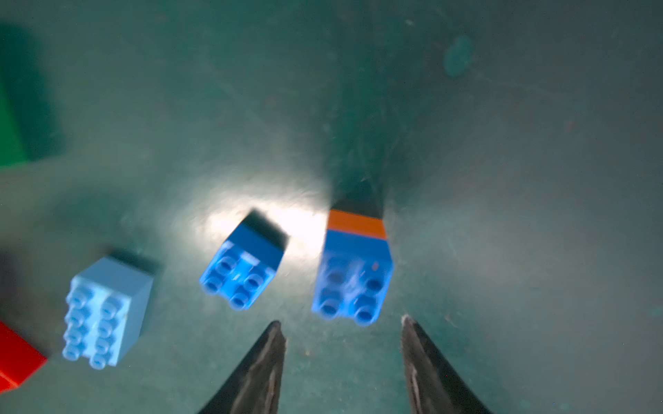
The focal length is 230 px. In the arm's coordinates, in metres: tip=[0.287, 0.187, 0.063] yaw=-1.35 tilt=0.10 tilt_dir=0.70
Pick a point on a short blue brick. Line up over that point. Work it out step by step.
Short blue brick: at (109, 294)
Where the gripper would land: (338, 316)
Gap right in the picture: about -0.139 m
Gap up in the picture: about -0.017 m (measured parallel to the ground, though from here the point appears above the landing spot)
Picture right, in the arm's axes = (cos(yaw), sin(yaw)) = (cos(-1.35), sin(-1.35)) = (0.219, -0.976)
Picture up, in the arm's axes = (-sin(yaw), cos(yaw)) = (0.976, 0.219)
Move = gap right * picture right + gap up * picture up = -0.139 * (0.219, -0.976) + (-0.017) * (0.976, 0.219) = (-0.047, 0.132) m
Target = tip + move = (0.287, 0.187) + (-0.047, 0.132) = (0.240, 0.319) m
Length of the move = sqrt((-0.047)^2 + 0.132^2) = 0.140 m
Already lined up (within 0.02 m)? 0.140 >= 0.02, so no
